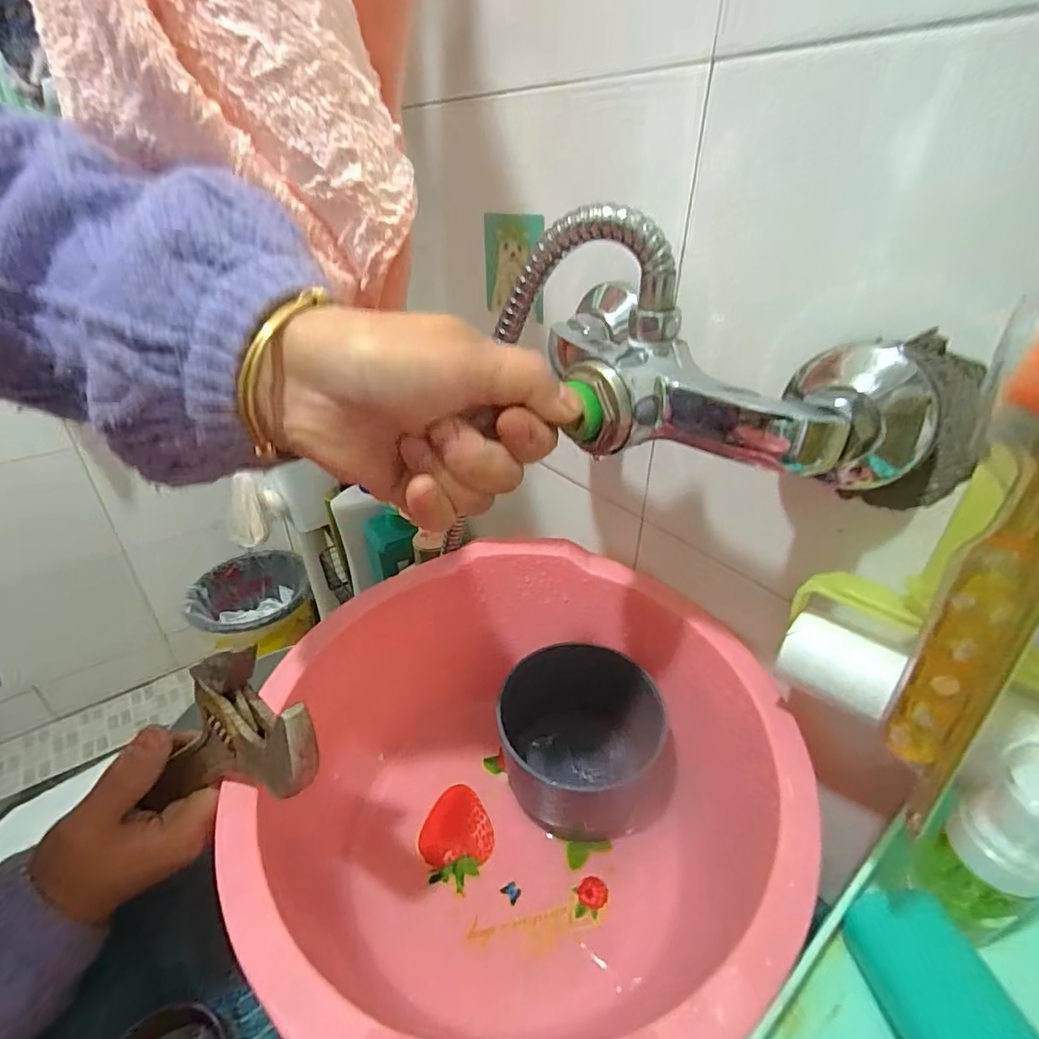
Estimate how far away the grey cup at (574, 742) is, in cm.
37.7
